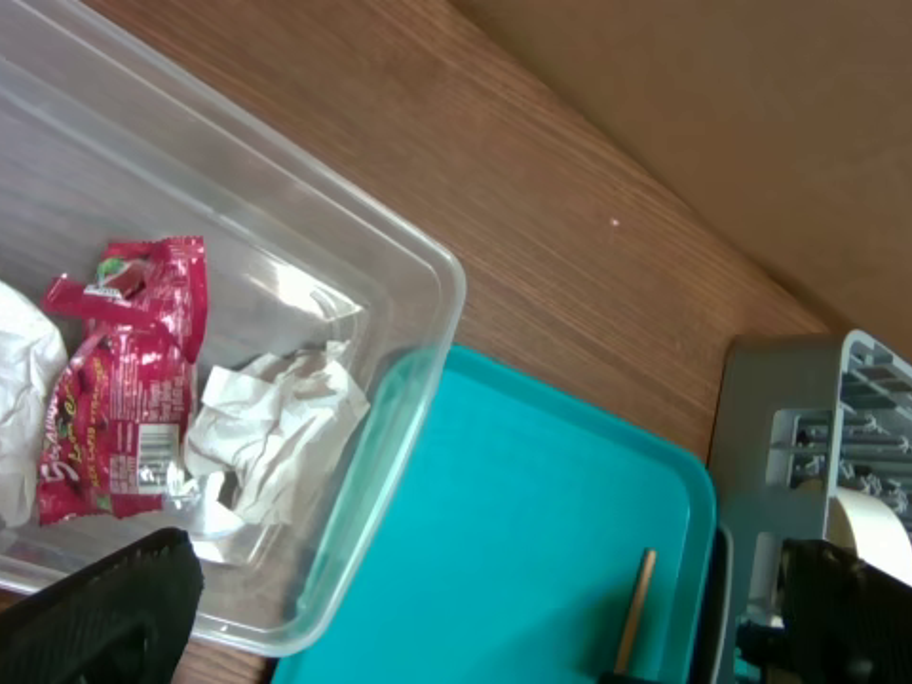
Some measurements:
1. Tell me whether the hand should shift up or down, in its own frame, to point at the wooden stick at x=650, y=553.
You'd move down.
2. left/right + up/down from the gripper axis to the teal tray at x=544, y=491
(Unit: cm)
The gripper should go 3.5 centimetres to the right and 20.7 centimetres down.
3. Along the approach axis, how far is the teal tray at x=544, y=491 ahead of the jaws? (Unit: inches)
I'd say 10.6 inches.
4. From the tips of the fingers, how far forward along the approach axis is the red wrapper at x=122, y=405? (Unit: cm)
Looks like 17.3 centimetres.
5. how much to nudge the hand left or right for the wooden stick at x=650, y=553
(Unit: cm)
11.9 centimetres to the right or so.
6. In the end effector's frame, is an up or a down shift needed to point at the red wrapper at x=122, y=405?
Move down.
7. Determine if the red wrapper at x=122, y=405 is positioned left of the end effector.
Yep
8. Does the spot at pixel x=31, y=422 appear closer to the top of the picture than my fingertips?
Yep.
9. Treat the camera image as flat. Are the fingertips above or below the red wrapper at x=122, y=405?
In the camera image, the fingertips are below the red wrapper at x=122, y=405.
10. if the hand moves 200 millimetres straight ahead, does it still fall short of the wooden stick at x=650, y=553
Yep
